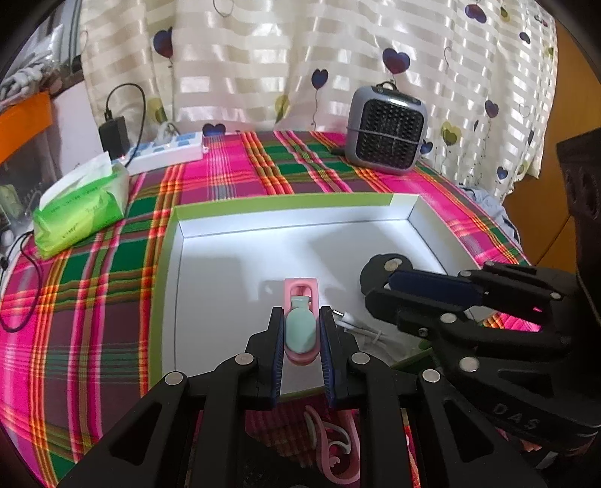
Prompt: What's farther from the viewpoint: the surface at (x=437, y=303) or the white tray at (x=292, y=201)? Use a full sentence.
Response: Measured from the camera, the farther of the surface at (x=437, y=303) and the white tray at (x=292, y=201) is the white tray at (x=292, y=201).

Prompt: Which lies at the greater depth: the surface at (x=459, y=122) or the surface at (x=326, y=338)? Use a full sentence.
Response: Between the surface at (x=459, y=122) and the surface at (x=326, y=338), the object deeper in the scene is the surface at (x=459, y=122).

Prompt: Quick one: depth of the surface at (x=329, y=173)? Use a full sentence.
Response: The depth at the surface at (x=329, y=173) is 30.6 cm.

Prompt: Between the surface at (x=394, y=319) and the surface at (x=251, y=300), which is nearer the lens? Use a full sentence.
Response: Looking at the surface at (x=251, y=300) and the surface at (x=394, y=319), what sits nearer the lens is the surface at (x=394, y=319).

Prompt: Distance of the surface at (x=336, y=130) from the lens? Use a full sentence.
Response: Measured from the camera, the surface at (x=336, y=130) is 45.7 cm away.

Prompt: Please determine how far apart the white tray at (x=292, y=201) and the surface at (x=437, y=303) are. Use a full sentence.
Response: A string stretched from the white tray at (x=292, y=201) to the surface at (x=437, y=303) would measure 13.9 cm.

